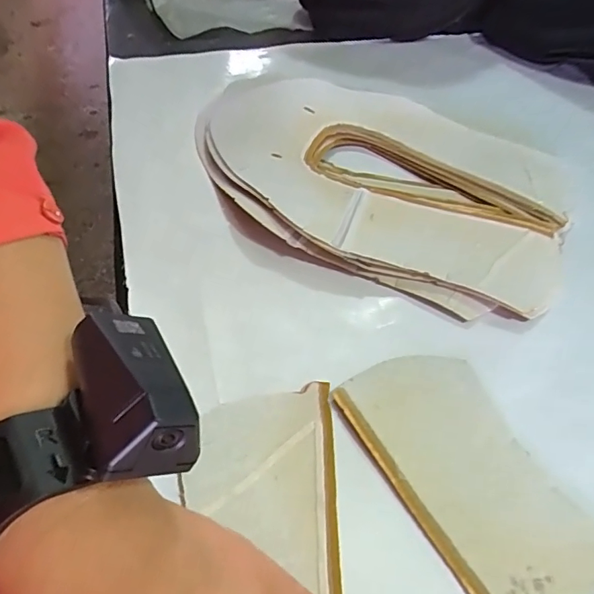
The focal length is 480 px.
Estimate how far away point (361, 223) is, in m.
0.362
